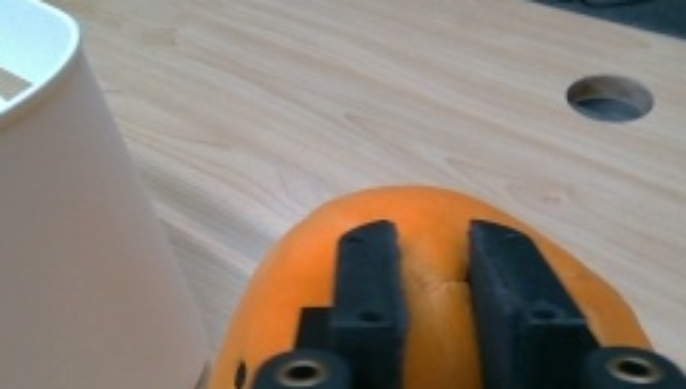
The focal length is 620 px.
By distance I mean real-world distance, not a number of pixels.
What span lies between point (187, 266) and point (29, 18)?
143 millimetres

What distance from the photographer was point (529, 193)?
31.1 centimetres

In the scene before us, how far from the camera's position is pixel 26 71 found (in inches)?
8.73

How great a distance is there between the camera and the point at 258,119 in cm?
38.9

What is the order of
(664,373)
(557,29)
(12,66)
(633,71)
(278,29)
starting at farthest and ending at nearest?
(278,29) → (557,29) → (633,71) → (12,66) → (664,373)

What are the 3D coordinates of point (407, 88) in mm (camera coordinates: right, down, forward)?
(42, -67, 393)

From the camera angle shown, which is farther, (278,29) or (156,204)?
(278,29)

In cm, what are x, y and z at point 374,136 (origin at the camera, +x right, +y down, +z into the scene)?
(1.9, -3.3, 36.2)

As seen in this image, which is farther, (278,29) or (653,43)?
(278,29)

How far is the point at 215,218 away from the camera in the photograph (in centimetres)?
32.7

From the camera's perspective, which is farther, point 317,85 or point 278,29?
point 278,29

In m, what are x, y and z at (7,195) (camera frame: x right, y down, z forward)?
(-0.080, 0.001, 0.151)

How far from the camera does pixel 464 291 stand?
97mm

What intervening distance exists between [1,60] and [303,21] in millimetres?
275

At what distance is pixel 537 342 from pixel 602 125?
30.3cm

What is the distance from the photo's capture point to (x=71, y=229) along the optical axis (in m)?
0.170

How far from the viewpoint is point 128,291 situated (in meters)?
0.197

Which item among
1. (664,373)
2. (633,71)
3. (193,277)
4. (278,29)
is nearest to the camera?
(664,373)

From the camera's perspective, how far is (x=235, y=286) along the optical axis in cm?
29.0

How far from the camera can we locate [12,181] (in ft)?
0.495

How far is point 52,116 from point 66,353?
7.4cm

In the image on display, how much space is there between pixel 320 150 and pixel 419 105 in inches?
2.74
